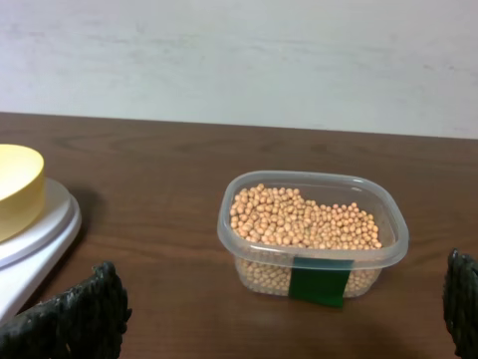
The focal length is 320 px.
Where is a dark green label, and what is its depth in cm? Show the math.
Position in the image: (317, 284)
Endpoints: (291, 275), (346, 284)
Size in pixels = √((346 − 291)² + (284 − 275)²) = 56 px
True size ≈ 4.8 cm
Distance from the camera = focal length × true size ÷ size in pixels = 320 × 4.8 ÷ 56 = 27.4 cm
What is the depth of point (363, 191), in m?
0.331
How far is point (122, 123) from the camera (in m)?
0.594
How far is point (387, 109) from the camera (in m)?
0.612
